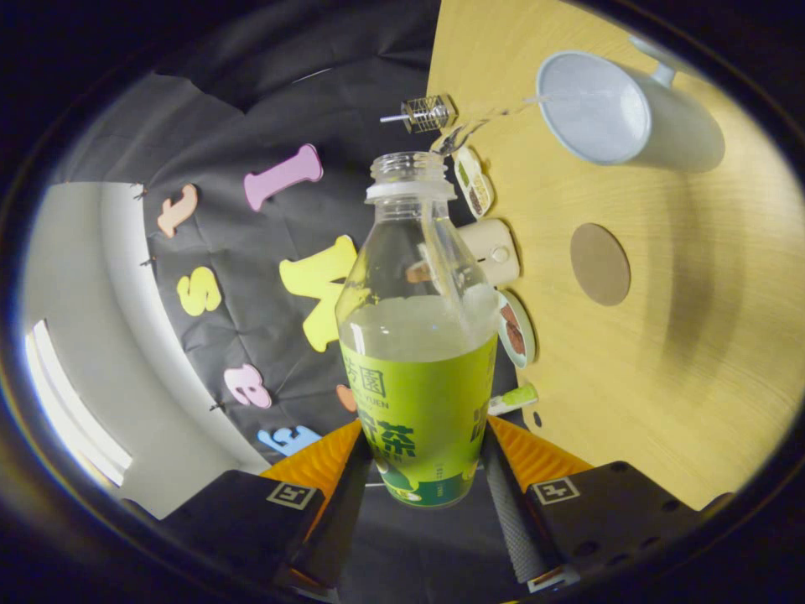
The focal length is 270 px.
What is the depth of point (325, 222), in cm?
73.6
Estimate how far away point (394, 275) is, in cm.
8.2
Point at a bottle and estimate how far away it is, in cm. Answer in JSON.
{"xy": [417, 303], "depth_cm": 8.0}
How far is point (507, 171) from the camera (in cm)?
42.7
